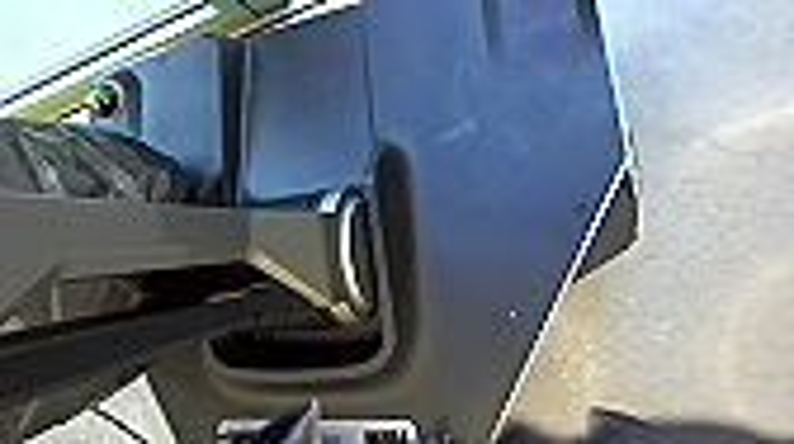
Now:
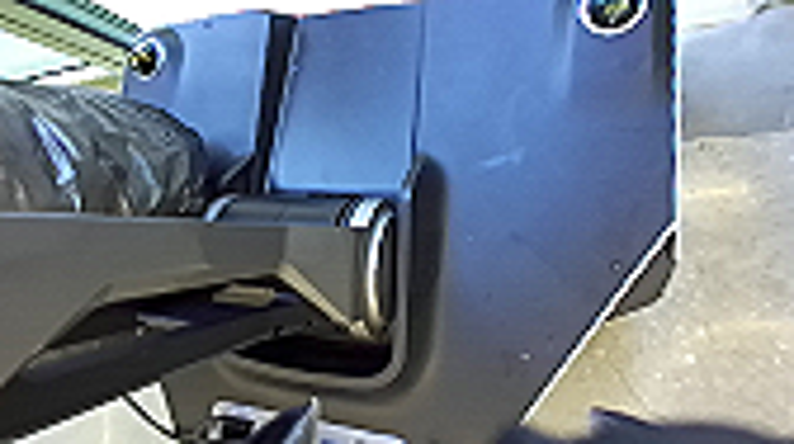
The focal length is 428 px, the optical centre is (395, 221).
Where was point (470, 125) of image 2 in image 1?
[421, 105]
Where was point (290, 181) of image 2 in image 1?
[262, 191]
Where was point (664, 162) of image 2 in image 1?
[605, 101]
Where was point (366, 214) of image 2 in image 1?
[332, 201]
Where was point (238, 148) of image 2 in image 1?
[210, 168]
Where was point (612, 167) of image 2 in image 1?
[560, 119]
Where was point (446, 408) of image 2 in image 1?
[445, 380]
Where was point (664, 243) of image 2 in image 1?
[620, 179]
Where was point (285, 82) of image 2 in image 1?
[243, 101]
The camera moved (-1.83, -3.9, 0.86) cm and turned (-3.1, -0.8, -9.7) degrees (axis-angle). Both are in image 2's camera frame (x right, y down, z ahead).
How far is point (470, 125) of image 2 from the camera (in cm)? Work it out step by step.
Same point in image 1: (421, 105)
Lens distortion: small
Corrected for the turn = (421, 105) rotated by (3.1, 0.8, 9.7) degrees = (449, 86)
Disparity in y = 86 − 125 = -39 px
Pixels from centre = 86 − 221 = -135 px
Depth = (focal length × move down − pixels from centre × move ahead) / disparity = (428 × (-3.9) − (-135) × 0.86) / (-39) = (-1669.2 − (-116.1)) / (-39) = -1553.1 / (-39) = 39.8 cm
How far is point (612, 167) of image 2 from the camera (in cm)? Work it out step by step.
Same point in image 1: (560, 119)
Lens distortion: small
Corrected for the turn = (560, 119) rotated by (3.1, 0.8, 9.7) degrees = (586, 124)
Disparity in y = 124 − 167 = -43 px
Pixels from centre = 124 − 221 = -97 px
Depth = (focal length × move down − pixels from centre × move ahead) / disparity = (428 × (-3.9) − (-97) × 0.86) / (-43) = (-1669.2 − (-83.42)) / (-43) = -1585.78 / (-43) = 36.9 cm
